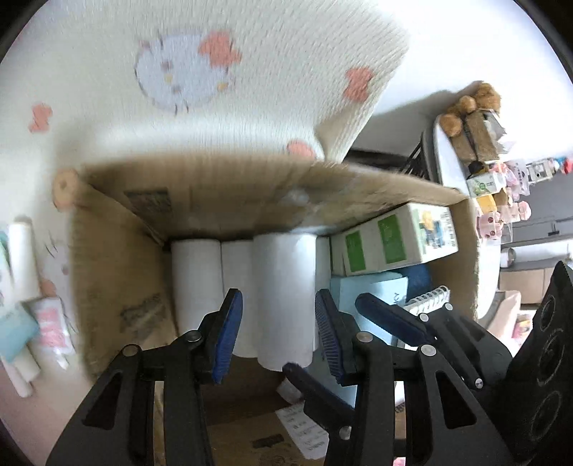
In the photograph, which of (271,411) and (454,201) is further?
(271,411)

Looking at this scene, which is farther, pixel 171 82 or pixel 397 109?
pixel 397 109

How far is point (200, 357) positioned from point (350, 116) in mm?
307

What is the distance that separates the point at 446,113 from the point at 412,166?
213mm

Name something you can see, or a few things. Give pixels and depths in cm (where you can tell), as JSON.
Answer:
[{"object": "cream blanket", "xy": [215, 90], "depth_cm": 19.7}, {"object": "spiral notebook", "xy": [430, 299], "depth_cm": 16.8}, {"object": "brown cardboard box", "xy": [118, 272]}, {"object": "light blue pack", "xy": [369, 290]}, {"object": "plush bear", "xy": [469, 104]}]

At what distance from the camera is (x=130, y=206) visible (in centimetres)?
8.8

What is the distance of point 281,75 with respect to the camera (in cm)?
18.9

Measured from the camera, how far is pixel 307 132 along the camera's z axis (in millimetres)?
311

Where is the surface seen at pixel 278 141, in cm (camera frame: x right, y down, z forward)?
(-0.6, -13.8, 29.6)

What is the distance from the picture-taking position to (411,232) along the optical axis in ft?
0.48

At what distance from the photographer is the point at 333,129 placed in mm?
290

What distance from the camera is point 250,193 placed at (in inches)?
4.04

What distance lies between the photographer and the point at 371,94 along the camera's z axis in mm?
215

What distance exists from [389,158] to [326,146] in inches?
20.39

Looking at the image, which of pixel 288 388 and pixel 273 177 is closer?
pixel 273 177

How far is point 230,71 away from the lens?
0.565 feet

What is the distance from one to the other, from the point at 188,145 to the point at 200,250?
6.25 inches

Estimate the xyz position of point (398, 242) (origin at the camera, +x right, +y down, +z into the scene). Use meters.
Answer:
(0.091, 0.003, 0.156)
